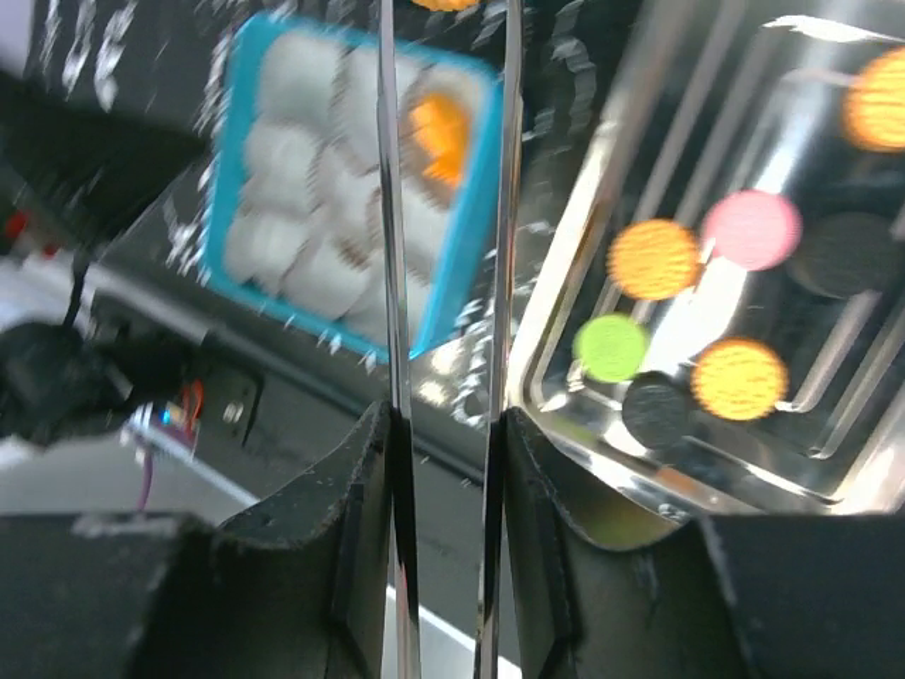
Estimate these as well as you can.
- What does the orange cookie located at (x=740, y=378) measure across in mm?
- About 50 mm.
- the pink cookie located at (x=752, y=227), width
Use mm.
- About 50 mm.
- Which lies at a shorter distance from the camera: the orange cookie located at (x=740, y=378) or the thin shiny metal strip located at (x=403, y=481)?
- The thin shiny metal strip.
